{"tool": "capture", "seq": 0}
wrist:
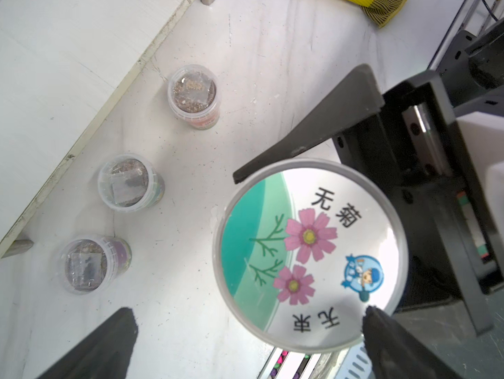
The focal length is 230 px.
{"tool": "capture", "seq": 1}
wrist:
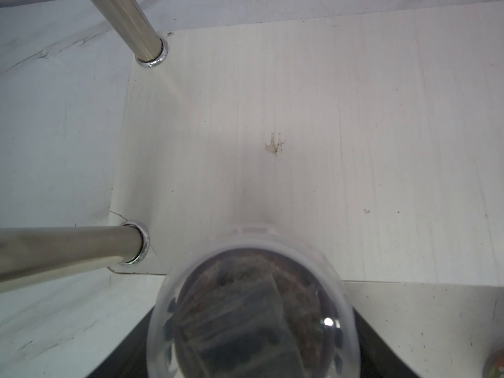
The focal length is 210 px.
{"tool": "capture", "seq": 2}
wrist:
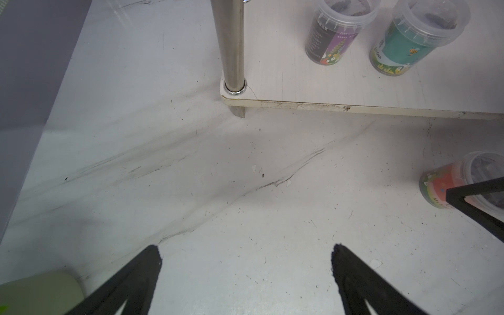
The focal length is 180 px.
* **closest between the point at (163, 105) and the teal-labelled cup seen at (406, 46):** The teal-labelled cup seen at (406, 46).
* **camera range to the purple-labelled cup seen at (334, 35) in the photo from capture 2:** 20.4 cm.
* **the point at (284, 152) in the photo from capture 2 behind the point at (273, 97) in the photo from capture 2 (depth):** 4.6 cm.
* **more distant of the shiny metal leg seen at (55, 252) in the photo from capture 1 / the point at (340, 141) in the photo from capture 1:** The point at (340, 141) in the photo from capture 1.
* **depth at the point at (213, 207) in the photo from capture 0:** 35.1 cm.
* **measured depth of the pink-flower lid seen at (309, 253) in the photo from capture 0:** 10.1 cm.
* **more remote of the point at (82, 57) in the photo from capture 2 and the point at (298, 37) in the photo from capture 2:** The point at (82, 57) in the photo from capture 2.
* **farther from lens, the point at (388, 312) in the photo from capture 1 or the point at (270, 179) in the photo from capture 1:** The point at (388, 312) in the photo from capture 1.
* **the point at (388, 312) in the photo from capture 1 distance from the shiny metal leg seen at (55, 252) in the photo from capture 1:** 24.4 cm.
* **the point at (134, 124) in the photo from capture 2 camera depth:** 29.2 cm.
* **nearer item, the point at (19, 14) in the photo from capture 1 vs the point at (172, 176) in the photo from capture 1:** The point at (172, 176) in the photo from capture 1.
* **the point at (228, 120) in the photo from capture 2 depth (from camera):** 29.3 cm.
